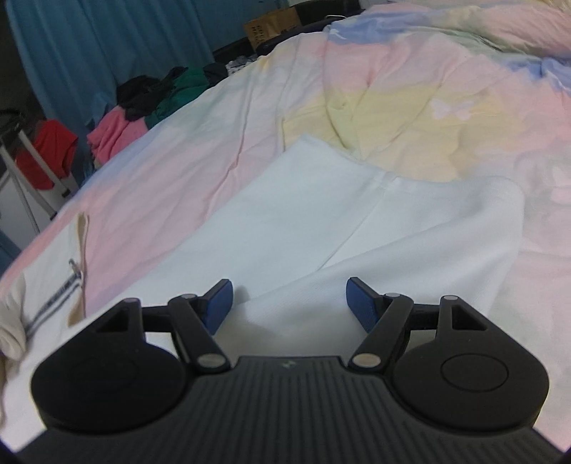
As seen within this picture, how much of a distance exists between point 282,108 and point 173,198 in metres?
0.190

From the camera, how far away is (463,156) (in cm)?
21.3

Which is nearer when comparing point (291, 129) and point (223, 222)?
point (223, 222)

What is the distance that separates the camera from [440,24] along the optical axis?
42.8 cm

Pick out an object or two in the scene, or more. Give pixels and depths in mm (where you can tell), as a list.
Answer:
- bedspread [410,89]: 301 mm
- striped band [54,303]
- red garment [50,154]

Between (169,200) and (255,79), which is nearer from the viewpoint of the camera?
(169,200)

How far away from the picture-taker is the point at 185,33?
3.524 feet

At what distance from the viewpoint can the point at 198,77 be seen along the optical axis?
915 millimetres

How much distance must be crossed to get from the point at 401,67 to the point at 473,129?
19.2 centimetres

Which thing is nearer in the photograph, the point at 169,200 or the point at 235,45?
the point at 169,200

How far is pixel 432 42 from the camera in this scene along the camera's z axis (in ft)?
1.215

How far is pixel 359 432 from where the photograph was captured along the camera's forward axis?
0.126ft

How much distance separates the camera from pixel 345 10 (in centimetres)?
95.8

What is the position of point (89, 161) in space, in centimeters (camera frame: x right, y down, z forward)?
(-100.8, -32.2, 101.5)

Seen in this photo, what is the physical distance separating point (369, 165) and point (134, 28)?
1.506m

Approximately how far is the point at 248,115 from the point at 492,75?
389 mm

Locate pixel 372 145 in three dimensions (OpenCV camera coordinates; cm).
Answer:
(8.2, -8.1, 25.3)

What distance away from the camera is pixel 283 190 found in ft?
0.765
